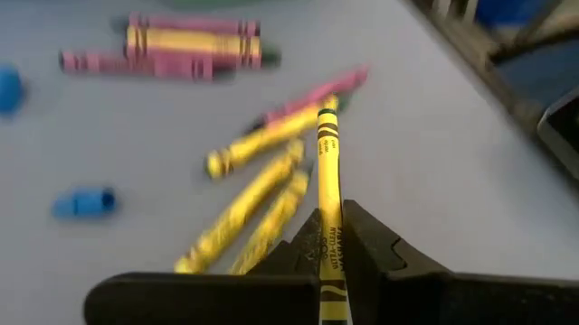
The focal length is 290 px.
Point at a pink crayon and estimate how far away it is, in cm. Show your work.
Pixel: (95, 63)
Edge pixels: (59, 62), (233, 70)
Size in pixels = √((233 − 59)² + (70 − 62)²) = 174 px
Physical size ≈ 9.6 cm
Distance from the camera = focal length × physical size / size in pixels = 290 × 9.6 / 174 = 16.0 cm
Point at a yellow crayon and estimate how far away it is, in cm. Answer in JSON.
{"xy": [228, 158], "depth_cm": 13.8}
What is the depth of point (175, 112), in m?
0.156
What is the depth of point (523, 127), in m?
0.184
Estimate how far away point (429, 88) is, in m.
0.199
